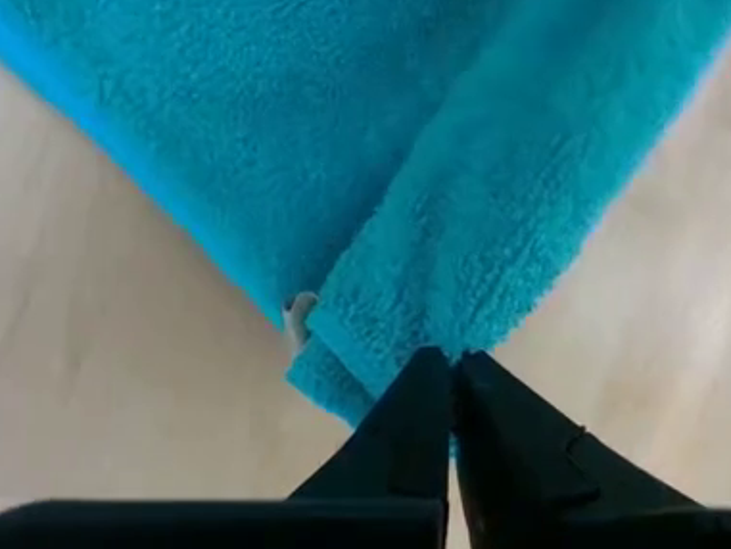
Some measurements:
(1) What distance is pixel (169,81) from the camera at (millimetres)? A rough figure will do. Just the number.
Solution: 132
(2) i need the depth for pixel (630,453)
I need it in millimetres. A rough figure will do. Just the number.
Solution: 196
(3) Between pixel (125,446) and pixel (687,310), how much farther out is the latter (millimetres)? A rough figure will do. Just the number.
Solution: 59
